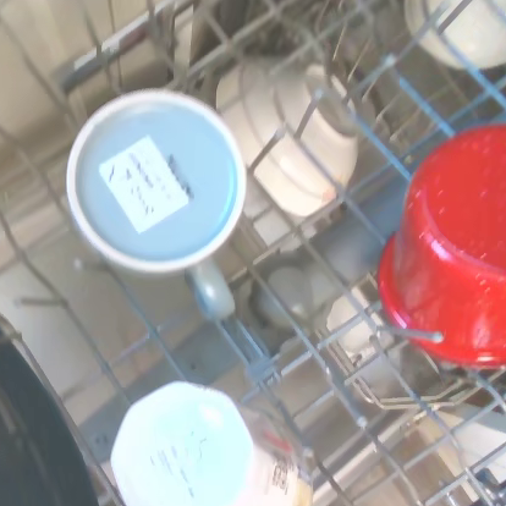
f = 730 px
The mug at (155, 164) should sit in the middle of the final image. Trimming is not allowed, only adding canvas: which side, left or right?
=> Left.
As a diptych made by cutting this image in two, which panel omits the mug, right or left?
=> Right.
